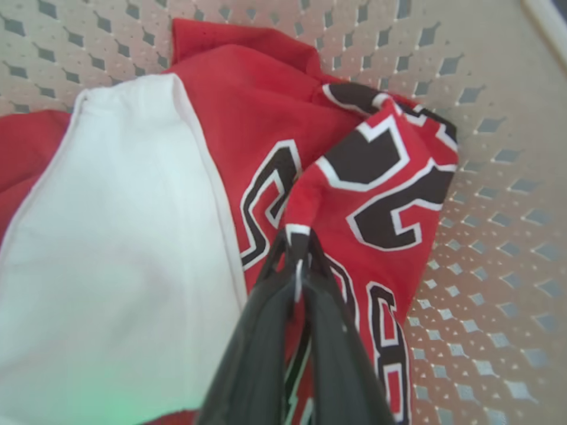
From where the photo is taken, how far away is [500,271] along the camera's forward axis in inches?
4.34

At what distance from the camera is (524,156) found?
92mm

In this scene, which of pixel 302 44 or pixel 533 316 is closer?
pixel 533 316

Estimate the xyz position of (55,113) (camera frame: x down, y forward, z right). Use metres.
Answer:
(-0.048, 0.138, -0.109)

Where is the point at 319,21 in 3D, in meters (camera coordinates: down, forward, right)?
(-0.082, 0.124, 0.015)

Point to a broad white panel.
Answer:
(110,236)

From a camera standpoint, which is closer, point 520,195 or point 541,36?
point 541,36

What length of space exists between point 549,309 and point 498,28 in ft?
0.309

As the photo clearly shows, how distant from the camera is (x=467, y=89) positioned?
97 millimetres

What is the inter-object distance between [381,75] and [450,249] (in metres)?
0.086

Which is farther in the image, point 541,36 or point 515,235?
point 515,235

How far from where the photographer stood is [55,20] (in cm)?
11.0

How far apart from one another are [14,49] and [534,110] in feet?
0.608

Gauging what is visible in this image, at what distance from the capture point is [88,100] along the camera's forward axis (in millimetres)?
139

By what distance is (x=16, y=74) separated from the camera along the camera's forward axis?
0.117m

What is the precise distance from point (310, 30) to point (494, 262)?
0.423ft

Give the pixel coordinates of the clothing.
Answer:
(234, 101)

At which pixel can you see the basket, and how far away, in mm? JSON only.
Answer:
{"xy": [512, 170], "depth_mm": 98}

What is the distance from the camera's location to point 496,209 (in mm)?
108

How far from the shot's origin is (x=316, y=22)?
125 millimetres

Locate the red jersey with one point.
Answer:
[381, 177]
